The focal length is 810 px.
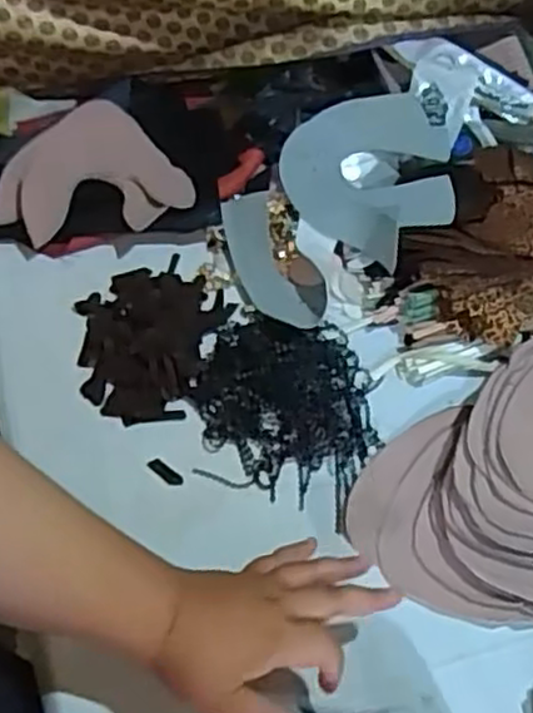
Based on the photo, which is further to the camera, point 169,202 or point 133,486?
point 169,202

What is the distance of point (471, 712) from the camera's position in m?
0.607

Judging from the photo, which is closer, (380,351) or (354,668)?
(354,668)

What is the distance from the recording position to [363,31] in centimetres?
89.3

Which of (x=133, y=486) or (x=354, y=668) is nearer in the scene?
(x=354, y=668)

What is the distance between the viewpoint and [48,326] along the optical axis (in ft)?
2.436

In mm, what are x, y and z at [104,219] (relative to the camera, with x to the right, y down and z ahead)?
(-162, -138, 795)

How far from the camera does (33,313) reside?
29.33 inches

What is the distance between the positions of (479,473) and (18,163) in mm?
531

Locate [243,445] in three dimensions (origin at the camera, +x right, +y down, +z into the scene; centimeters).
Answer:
(-2.0, 7.3, 70.1)

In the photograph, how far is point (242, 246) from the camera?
2.645ft

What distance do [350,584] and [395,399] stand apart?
209mm

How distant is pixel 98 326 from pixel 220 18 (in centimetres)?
40.0

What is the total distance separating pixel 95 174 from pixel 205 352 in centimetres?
23.0

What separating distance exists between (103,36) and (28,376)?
39.5 cm

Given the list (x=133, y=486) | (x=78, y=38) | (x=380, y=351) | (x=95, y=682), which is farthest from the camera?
(x=78, y=38)

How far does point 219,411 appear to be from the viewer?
2.347 ft

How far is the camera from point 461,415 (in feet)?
2.310

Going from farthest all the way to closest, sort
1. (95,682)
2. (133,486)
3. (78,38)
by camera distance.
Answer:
(78,38), (133,486), (95,682)

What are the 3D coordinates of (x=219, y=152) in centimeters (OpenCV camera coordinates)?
(-5.5, -23.8, 91.5)

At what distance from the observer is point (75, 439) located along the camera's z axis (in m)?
0.701

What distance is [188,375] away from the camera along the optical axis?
28.14 inches

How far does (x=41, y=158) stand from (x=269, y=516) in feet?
1.387
